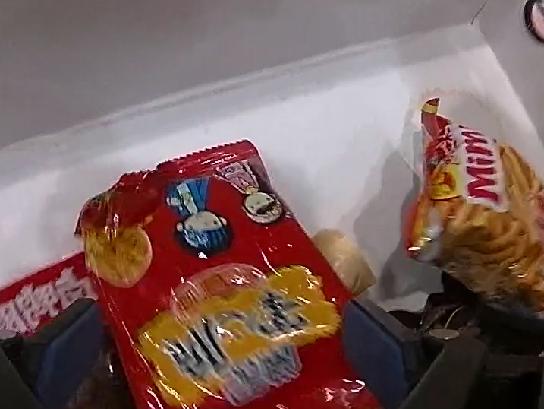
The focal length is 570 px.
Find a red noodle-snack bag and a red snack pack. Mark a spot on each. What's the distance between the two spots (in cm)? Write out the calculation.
Red noodle-snack bag: pixel (482, 220), depth ≈ 17.2 cm
Red snack pack: pixel (221, 302), depth ≈ 17.1 cm
Gap in the image plane ≈ 8.9 cm
Depth gap = 17.2 - 17.1 = 0.1 cm
Total distance = sqrt(gap in the image plane^2 + depth gap^2) = sqrt(8.9^2 + 0.1^2) = 8.9 cm
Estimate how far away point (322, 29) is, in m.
0.237
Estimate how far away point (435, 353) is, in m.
0.102
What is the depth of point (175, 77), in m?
0.234
